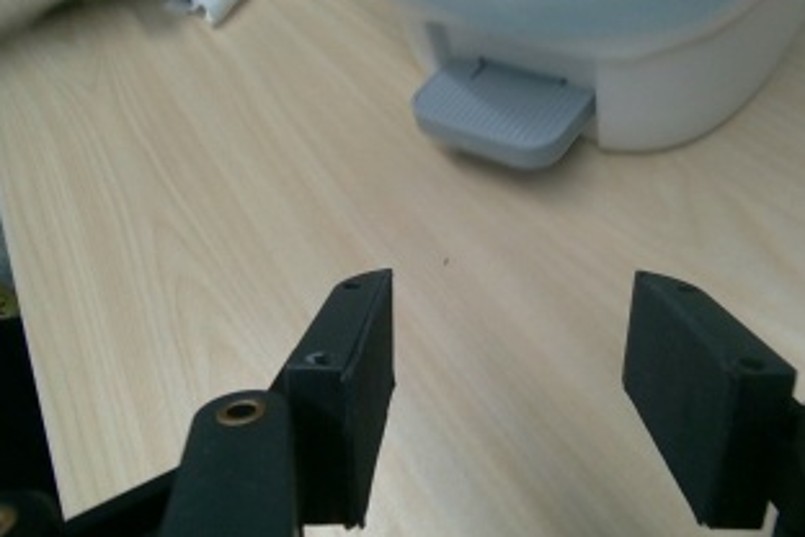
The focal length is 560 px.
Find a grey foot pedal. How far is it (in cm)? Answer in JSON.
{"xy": [504, 112], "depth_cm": 21.2}
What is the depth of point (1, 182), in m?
0.307
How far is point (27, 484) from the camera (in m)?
0.304
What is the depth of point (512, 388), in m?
0.185
